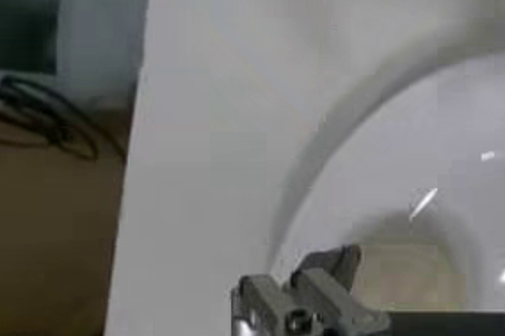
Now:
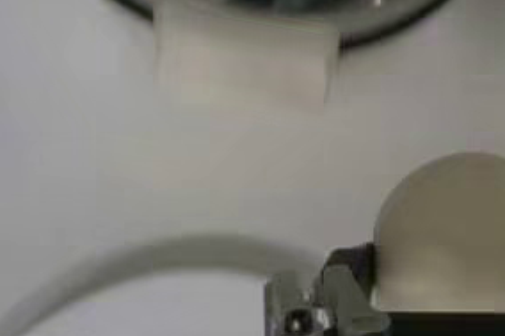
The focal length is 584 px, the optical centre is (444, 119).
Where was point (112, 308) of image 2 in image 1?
[476, 87]
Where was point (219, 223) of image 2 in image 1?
out of view
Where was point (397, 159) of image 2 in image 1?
out of view
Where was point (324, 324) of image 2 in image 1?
on the gripper
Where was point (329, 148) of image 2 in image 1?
out of view
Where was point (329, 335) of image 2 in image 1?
on the gripper
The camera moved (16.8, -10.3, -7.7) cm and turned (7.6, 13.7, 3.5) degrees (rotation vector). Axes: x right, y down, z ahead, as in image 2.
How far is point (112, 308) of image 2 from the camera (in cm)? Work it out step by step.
Match in image 1: (476, 87)
Lens distortion: small
Without the rotation = (476, 87) rotated by (-7.6, -13.7, -3.5) degrees = (335, 167)
Disparity in x = 335 − 112 = 223 px
Pixels from centre = 335 − 444 = -109 px
Depth = (focal length × move right − pixels from centre × move ahead) / disparity = (584 × 16.8 − (-109) × (-7.7)) / 223 = (9811.2 − 839.3) / 223 = 8971.9 / 223 = 40.2 cm
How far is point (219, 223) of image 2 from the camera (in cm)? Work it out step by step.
Match in image 1: out of view, so can't triangulate
Estimated depth ≈ 44.3 cm
